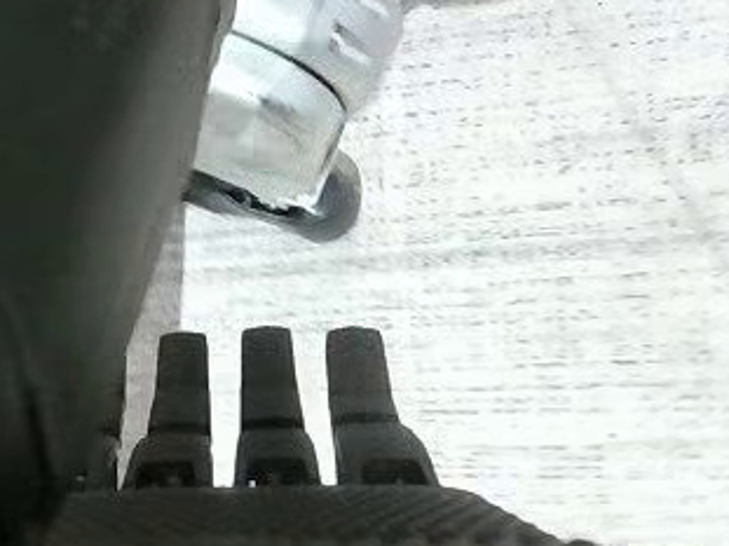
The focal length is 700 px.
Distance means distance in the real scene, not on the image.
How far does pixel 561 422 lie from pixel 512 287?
119mm

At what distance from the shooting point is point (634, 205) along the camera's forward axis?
66.3 centimetres

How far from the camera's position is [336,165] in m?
0.615

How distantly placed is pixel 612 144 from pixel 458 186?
4.80 inches

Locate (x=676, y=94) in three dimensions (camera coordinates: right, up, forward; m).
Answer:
(0.237, 0.140, 0.671)

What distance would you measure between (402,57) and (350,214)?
14.1cm

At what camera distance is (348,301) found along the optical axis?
636 mm

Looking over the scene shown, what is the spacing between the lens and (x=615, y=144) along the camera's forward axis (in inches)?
26.15

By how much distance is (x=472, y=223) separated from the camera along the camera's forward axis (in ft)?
2.128

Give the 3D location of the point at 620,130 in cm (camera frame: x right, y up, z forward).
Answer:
(19.5, 11.4, 66.5)

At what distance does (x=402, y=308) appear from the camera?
64.0cm

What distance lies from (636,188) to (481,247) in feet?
0.411

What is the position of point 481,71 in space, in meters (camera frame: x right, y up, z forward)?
(0.091, 0.168, 0.658)

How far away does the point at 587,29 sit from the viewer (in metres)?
0.668

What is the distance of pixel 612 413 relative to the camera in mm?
656

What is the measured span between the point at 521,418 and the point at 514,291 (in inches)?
4.17

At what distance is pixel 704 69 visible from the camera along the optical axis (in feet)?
2.213
